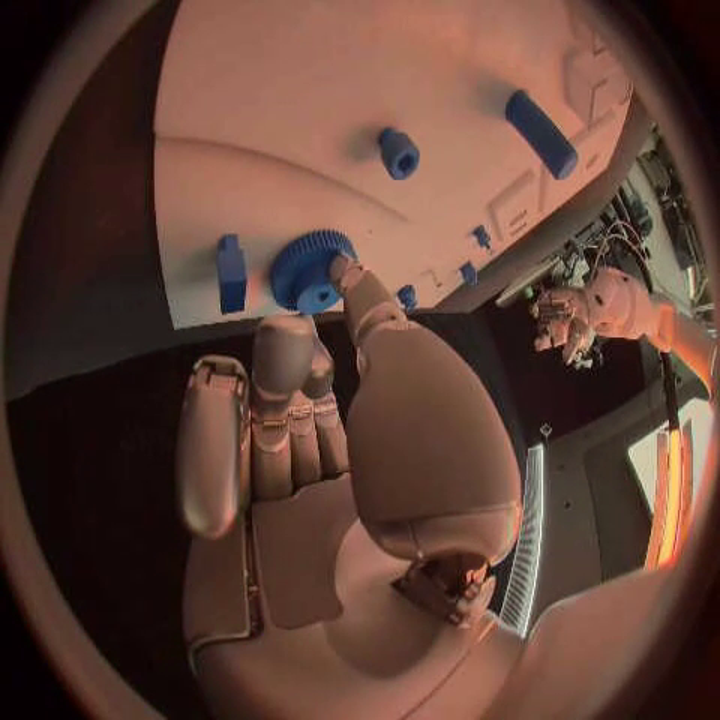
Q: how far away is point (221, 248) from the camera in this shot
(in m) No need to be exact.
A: Its depth is about 0.08 m.
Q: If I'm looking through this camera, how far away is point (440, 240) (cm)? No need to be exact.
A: Looks like 17 cm.
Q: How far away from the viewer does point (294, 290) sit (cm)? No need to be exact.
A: The camera is 12 cm from point (294, 290).
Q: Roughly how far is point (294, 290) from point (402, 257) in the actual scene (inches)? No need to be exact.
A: About 4 in apart.
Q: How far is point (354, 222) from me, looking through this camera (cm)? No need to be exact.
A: Estimated at 11 cm.
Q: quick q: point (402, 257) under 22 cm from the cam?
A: Yes
